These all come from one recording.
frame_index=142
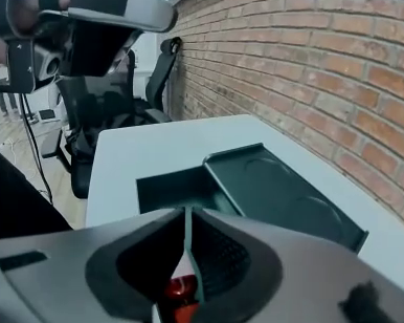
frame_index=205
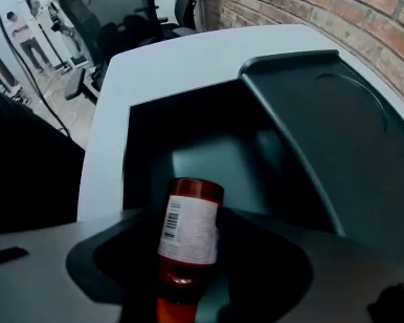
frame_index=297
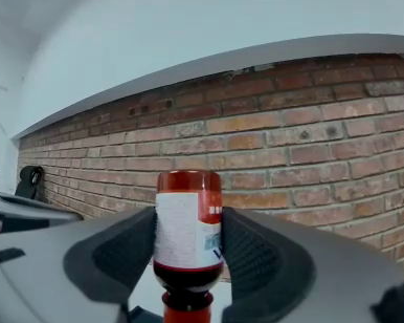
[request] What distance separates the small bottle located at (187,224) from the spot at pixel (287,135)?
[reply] ~17.5 inches
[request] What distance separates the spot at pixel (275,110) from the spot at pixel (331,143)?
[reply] ~7.5 inches
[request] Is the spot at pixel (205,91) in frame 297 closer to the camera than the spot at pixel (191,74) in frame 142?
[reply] yep
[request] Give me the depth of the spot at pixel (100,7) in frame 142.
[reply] ~2.4 inches
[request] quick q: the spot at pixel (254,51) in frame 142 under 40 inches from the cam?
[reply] yep
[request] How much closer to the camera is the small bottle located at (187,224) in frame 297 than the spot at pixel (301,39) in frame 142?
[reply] 10.6 inches
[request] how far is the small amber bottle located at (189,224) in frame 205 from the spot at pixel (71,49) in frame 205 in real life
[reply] ~122.0 inches
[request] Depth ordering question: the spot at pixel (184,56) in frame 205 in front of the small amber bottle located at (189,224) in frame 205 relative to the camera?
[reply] nope
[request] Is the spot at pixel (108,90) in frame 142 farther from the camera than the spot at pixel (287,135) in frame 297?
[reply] yep
